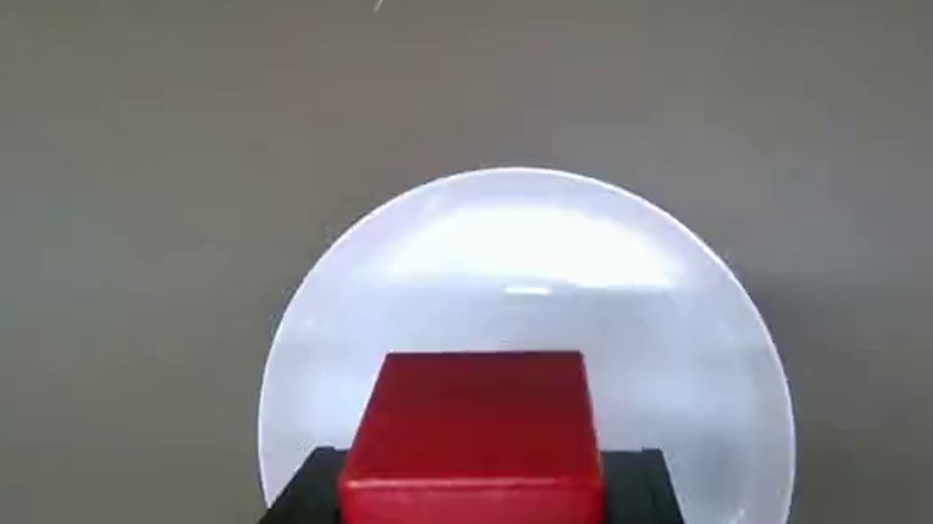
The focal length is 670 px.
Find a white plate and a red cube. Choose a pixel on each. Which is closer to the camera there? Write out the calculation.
White plate: at (525, 252), depth ≈ 23.7 cm
Red cube: at (473, 502), depth ≈ 11.5 cm
Depths: 11.5 < 23.7
Closer to the camera: red cube
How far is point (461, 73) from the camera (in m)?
0.248
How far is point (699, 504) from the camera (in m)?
0.224
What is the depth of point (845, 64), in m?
0.229
